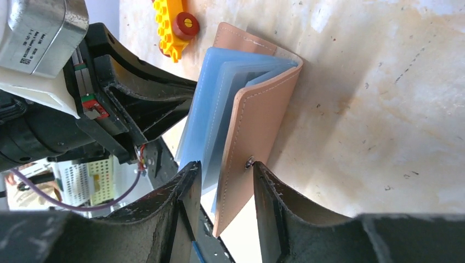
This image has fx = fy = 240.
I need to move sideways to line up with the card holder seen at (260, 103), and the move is 1.9 cm right.
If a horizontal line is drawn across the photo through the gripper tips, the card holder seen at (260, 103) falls above it.
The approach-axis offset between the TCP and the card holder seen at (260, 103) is 1.3 cm.
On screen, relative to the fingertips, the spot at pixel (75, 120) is higher.
